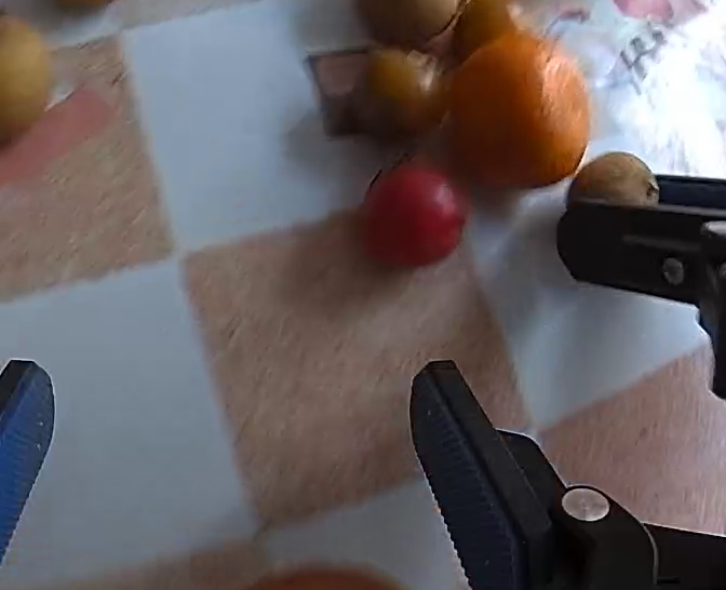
Operator: In this picture, how far from the camera is the surface at (496, 362)? Tell me briefly.
Robot: Estimated at 154 mm.
Operator: Estimate how far from the lens the surface at (350, 246) is. Tell me briefly.
Robot: 153 mm, roughly.
Operator: What depth would a depth sensor at the camera report for the surface at (643, 35)? Tell me briefly.
Robot: Close to 195 mm.
Operator: What depth would a depth sensor at the camera report for the surface at (258, 48)? Tell me briefly.
Robot: Estimated at 162 mm.
